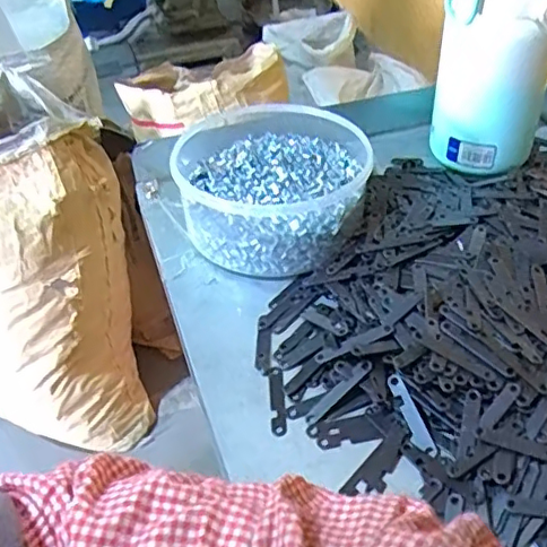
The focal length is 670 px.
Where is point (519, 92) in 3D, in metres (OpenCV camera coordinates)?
(0.202, -0.149, 0.541)

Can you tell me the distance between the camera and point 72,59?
1.506 m

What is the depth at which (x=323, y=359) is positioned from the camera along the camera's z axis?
0.416 m

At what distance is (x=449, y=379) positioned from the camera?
1.247 ft

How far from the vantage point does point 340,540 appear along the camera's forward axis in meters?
0.266

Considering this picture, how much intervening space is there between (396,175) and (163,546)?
0.420 meters

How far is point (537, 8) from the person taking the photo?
1.607ft

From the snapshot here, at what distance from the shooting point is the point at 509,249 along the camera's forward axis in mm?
461

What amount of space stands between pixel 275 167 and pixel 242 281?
3.80 inches

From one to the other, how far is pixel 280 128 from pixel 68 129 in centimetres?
74.5

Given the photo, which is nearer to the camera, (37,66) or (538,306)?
(538,306)

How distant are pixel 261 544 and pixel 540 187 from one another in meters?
0.388

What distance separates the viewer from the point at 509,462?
350mm

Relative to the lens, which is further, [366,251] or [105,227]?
[105,227]

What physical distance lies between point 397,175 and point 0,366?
1.014 meters

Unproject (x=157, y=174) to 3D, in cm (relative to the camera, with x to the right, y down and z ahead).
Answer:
(-10.4, -8.9, 60.1)

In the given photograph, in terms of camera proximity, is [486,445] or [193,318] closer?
[486,445]

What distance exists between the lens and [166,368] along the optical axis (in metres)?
1.531

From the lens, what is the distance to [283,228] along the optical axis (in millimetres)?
476

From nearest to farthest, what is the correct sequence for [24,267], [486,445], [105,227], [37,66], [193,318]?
1. [486,445]
2. [193,318]
3. [24,267]
4. [105,227]
5. [37,66]

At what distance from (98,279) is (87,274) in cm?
3.0

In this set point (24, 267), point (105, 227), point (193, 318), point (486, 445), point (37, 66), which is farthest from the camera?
point (37, 66)

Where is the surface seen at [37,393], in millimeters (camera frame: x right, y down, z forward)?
(-446, 228, 1274)
